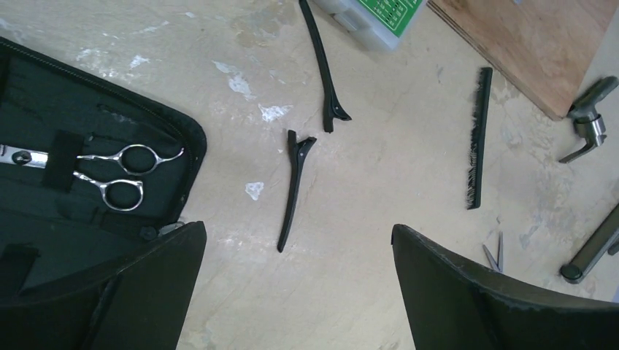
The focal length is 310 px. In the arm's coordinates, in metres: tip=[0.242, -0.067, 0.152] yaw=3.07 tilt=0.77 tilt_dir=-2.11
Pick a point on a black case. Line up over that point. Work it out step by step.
Black case: at (60, 106)
Where the gripper would land: (239, 180)
Offset right in the image ≈ -0.120 m
Offset up in the image ≈ 0.060 m
Image right, in the arm's axes = (cos(yaw), sin(yaw)) = (cos(3.07), sin(3.07)) = (-0.997, 0.072)
Image up, in the arm's axes = (-sin(yaw), cos(yaw)) = (-0.072, -0.997)
Move = offset right * image right + offset up * image up = -0.120 * (-0.997, 0.072) + 0.060 * (-0.072, -0.997) = (0.115, -0.068) m
Target = tip + move = (0.242, -0.067) + (0.115, -0.068) = (0.357, -0.135) m
Distance to move = sqrt(0.115^2 + (-0.068)^2) = 0.134 m
Already lined up (within 0.02 m)? 0.134 >= 0.02, so no
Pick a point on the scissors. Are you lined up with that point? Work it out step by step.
Scissors: at (16, 156)
Where the gripper would land: (239, 180)
Offset right in the image ≈ -0.146 m
Offset up in the image ≈ 0.027 m
Image right, in the arm's axes = (cos(yaw), sin(yaw)) = (cos(3.07), sin(3.07)) = (-0.997, 0.072)
Image up, in the arm's axes = (-sin(yaw), cos(yaw)) = (-0.072, -0.997)
Move = offset right * image right + offset up * image up = -0.146 * (-0.997, 0.072) + 0.027 * (-0.072, -0.997) = (0.144, -0.037) m
Target = tip + move = (0.242, -0.067) + (0.144, -0.037) = (0.386, -0.104) m
Distance to move = sqrt(0.144^2 + (-0.037)^2) = 0.149 m
Lined up (within 0.02 m)? 0.149 >= 0.02, so no
